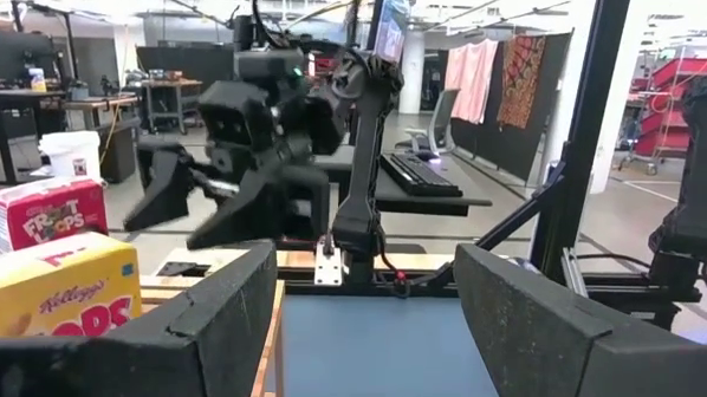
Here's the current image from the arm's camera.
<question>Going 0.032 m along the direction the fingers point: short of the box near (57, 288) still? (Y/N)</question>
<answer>Y</answer>
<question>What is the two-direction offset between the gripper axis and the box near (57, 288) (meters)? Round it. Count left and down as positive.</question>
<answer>0.15, 0.06</answer>
